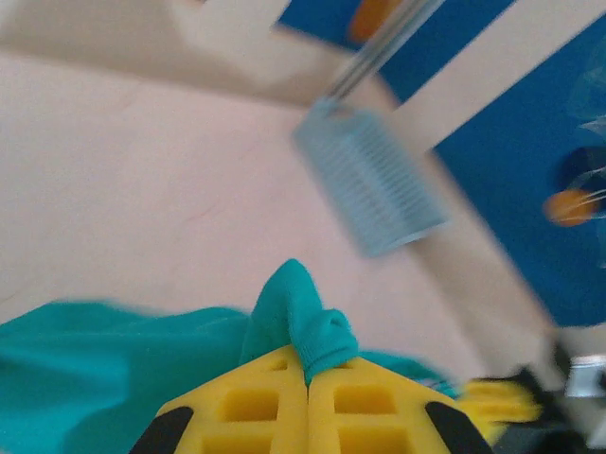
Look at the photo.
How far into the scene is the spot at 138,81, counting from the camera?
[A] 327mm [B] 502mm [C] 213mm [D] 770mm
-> [B] 502mm
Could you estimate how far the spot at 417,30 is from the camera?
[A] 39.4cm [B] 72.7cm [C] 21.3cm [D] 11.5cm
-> [B] 72.7cm
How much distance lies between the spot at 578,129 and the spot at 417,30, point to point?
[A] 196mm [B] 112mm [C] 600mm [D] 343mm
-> [D] 343mm
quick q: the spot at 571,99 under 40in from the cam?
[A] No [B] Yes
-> [B] Yes
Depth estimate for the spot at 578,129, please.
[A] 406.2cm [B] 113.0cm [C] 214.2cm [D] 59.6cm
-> [D] 59.6cm
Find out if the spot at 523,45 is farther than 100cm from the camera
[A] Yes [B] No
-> [B] No
